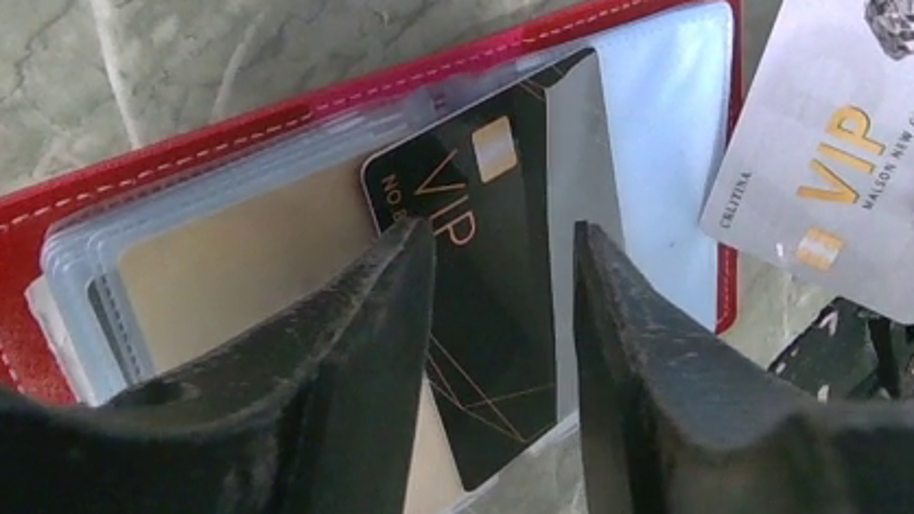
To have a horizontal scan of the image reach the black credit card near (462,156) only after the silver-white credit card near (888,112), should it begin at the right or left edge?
right
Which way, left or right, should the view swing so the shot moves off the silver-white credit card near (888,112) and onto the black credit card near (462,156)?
left
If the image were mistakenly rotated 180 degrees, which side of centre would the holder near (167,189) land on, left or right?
right
